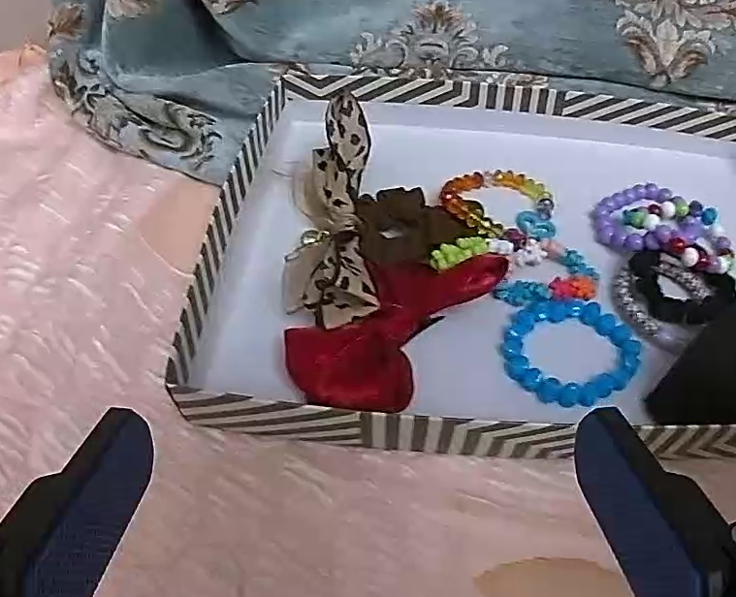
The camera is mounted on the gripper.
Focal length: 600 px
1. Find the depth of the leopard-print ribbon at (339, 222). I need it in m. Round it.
0.30 meters.
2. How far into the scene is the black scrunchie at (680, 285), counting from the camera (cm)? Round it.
29 centimeters.
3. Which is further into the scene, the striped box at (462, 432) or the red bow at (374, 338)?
The red bow.
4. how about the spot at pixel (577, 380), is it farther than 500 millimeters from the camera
No.
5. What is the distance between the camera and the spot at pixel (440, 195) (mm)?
336 millimeters.
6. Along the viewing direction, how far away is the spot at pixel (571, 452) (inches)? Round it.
9 inches.
